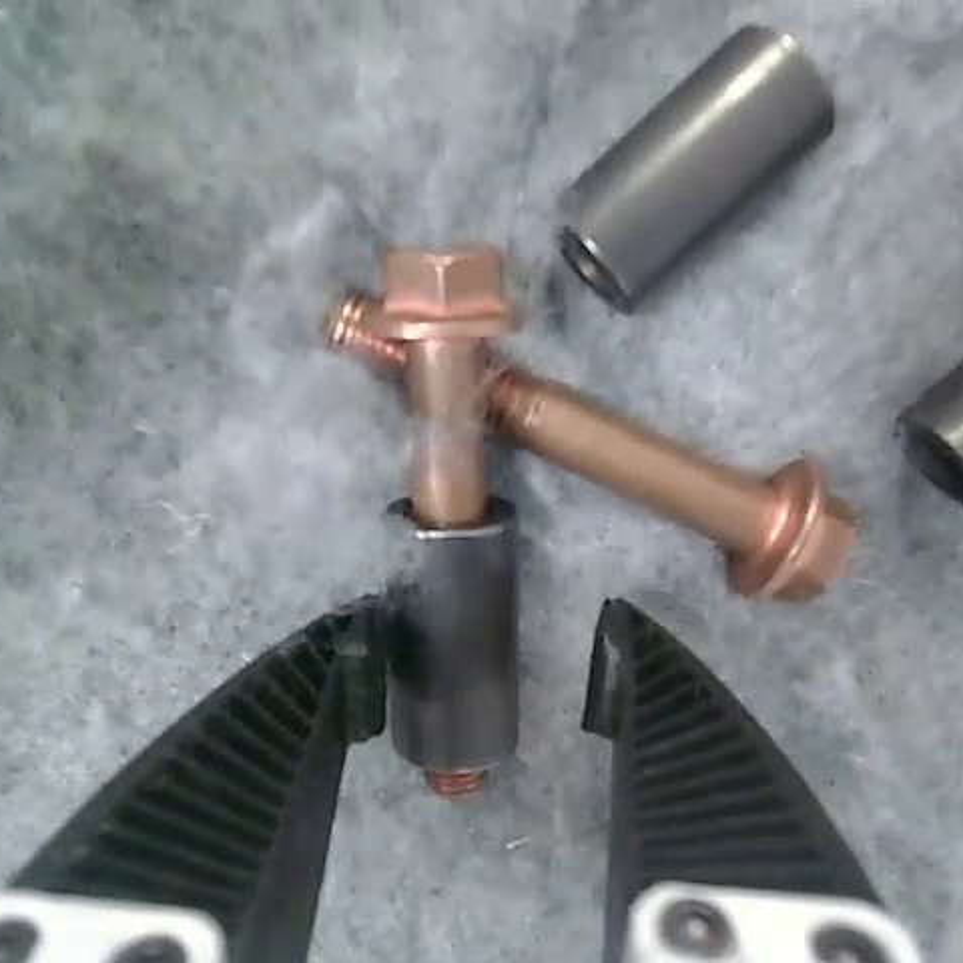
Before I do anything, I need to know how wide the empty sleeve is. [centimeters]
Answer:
1.7
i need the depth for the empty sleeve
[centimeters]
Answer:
11.6
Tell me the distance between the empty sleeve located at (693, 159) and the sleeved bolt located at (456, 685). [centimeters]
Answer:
7.6
